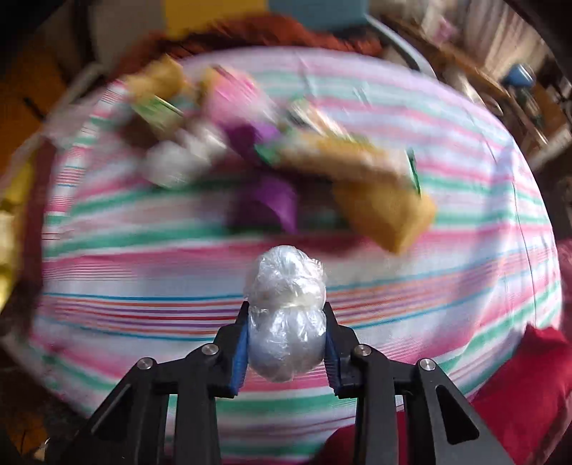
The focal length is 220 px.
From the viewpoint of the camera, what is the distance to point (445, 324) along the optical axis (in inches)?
5.81

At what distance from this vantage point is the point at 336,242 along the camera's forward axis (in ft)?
0.550

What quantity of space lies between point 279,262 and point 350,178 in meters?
0.075

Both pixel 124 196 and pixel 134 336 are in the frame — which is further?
pixel 124 196

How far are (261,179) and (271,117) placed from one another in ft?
0.236

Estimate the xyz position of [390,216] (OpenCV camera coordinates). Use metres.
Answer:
(0.068, -0.022, 0.129)

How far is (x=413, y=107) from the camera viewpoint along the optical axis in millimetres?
230

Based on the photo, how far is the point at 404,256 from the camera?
0.166 metres

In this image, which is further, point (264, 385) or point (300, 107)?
point (300, 107)

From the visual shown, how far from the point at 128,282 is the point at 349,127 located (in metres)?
0.266

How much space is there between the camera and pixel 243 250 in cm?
16.4

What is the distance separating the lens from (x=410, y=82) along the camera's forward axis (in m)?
0.254

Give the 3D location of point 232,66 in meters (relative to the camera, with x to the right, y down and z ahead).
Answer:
(-0.081, -0.282, 0.242)

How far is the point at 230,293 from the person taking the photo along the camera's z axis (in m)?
0.154

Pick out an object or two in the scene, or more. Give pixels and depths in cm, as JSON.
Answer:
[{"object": "striped tablecloth", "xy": [143, 272], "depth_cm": 15.5}, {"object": "yellow sponge", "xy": [386, 215], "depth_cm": 13.0}]

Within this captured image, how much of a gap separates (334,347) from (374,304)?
0.288 feet

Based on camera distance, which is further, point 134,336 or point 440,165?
point 440,165

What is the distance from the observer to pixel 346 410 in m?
0.128
